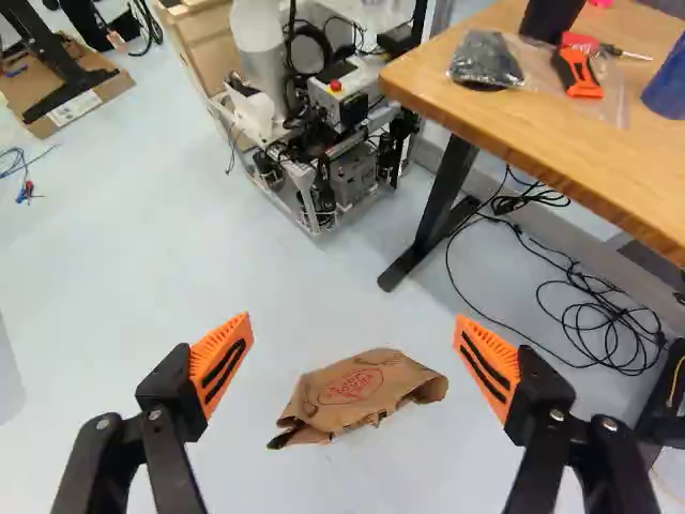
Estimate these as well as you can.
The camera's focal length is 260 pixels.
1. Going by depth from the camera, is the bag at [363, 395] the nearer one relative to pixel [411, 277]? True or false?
true
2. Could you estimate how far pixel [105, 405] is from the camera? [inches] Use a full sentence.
The distance from the camera to pixel [105, 405] is 31.4 in.
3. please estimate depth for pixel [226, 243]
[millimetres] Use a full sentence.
The camera is separated from pixel [226, 243] by 1052 mm.
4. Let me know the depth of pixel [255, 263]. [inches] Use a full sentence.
From where the picture was taken, pixel [255, 263] is about 39.7 in away.
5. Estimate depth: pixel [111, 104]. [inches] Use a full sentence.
The distance between the lens and pixel [111, 104] is 59.8 in.
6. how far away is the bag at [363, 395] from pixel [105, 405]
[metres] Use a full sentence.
From pixel [105, 405] to the bag at [363, 395] it is 0.857 m.
